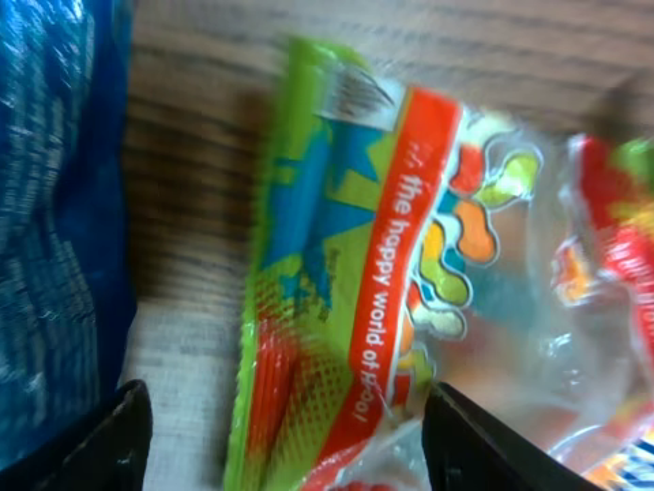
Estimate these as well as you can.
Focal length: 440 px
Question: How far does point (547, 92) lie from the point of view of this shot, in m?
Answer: Roughly 0.128m from the viewpoint.

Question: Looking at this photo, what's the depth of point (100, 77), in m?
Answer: Around 0.087m.

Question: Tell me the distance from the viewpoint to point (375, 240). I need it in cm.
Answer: 11.1cm or so.

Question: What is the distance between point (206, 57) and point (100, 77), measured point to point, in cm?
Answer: 2.8cm

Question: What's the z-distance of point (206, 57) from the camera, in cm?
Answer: Depth: 10.6cm.

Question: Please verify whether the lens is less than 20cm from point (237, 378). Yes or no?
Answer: Yes

